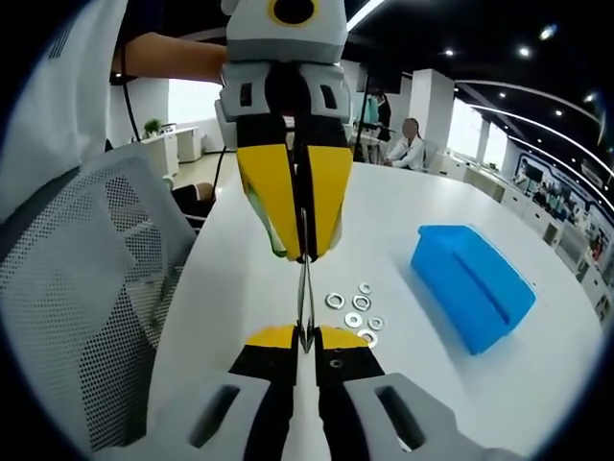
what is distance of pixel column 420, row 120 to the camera 318.4 centimeters
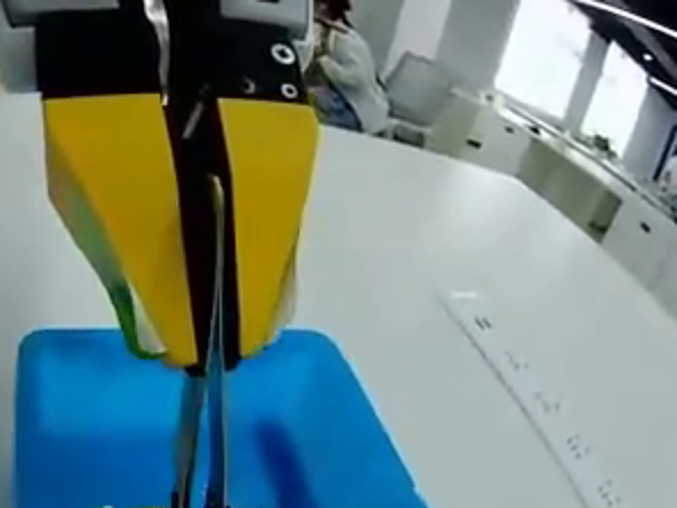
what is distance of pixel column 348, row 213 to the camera 47.2 centimeters
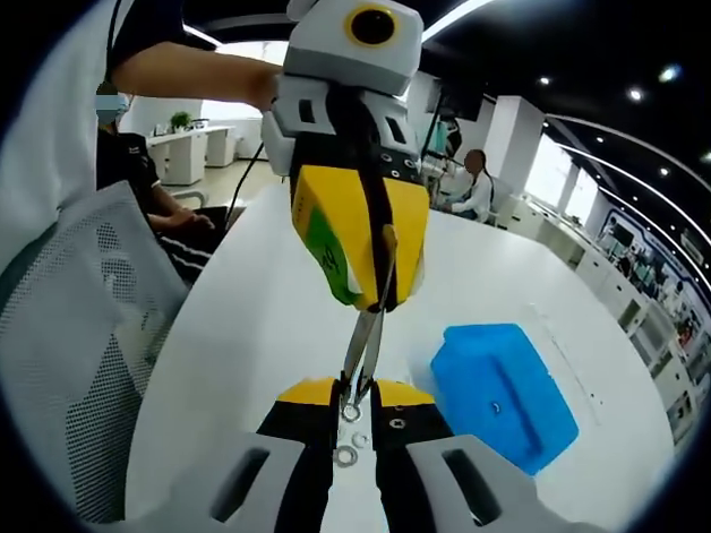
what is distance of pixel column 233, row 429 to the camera 13.8 centimeters
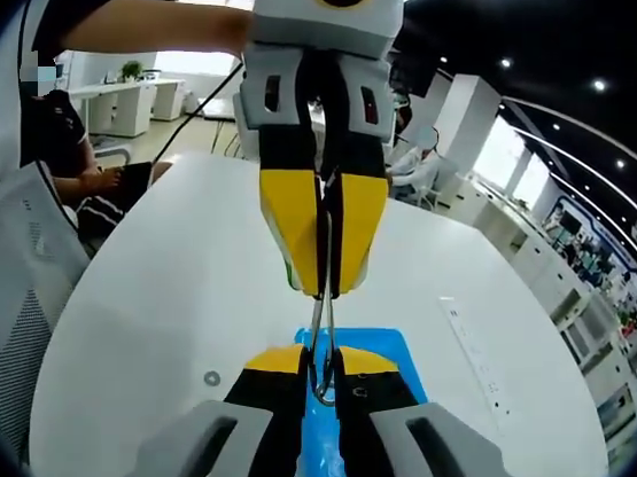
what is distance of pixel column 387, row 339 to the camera 25.2 centimeters
